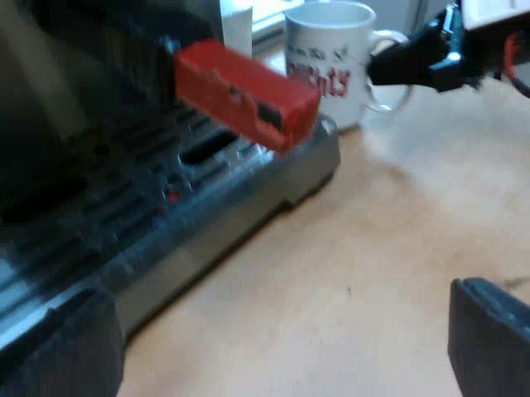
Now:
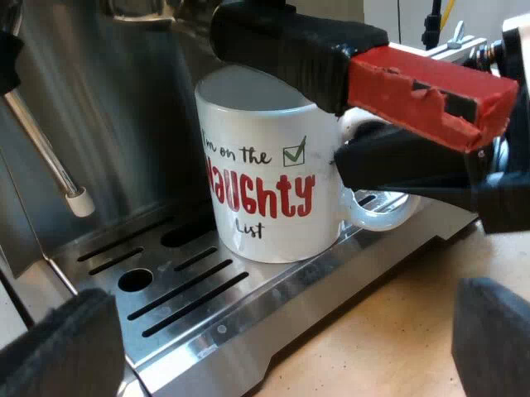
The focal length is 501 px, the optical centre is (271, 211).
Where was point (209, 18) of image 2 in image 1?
out of view
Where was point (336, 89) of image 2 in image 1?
[163, 84]
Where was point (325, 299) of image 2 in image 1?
[179, 267]
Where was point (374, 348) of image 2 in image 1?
[227, 308]
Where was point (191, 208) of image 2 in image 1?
[35, 179]
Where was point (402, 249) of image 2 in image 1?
[254, 213]
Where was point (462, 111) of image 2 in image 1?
[271, 117]
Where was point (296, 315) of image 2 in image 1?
[150, 286]
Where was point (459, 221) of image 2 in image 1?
[306, 184]
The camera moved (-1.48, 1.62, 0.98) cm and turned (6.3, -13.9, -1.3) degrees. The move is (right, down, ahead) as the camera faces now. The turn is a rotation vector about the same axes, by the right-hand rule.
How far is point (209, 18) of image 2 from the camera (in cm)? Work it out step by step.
Match in image 1: out of view, so can't triangulate
Depth ≈ 20.7 cm
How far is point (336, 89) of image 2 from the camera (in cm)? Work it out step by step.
Match in image 1: (163, 84)
Lens distortion: small
With the camera's turn undone = (163, 84) rotated by (-6.3, 13.9, 1.3) degrees = (289, 143)
Parallax in y = 143 - 89 = 54 px
Pixels from centre = 143 - 211 = -68 px
Depth = (focal length · move down - pixels from centre · move ahead) / parallax = (501 · 1.62 - (-68) · 0.98) / 54 = (811.62 - (-66.64)) / 54 = 878.26 / 54 = 16.3 cm
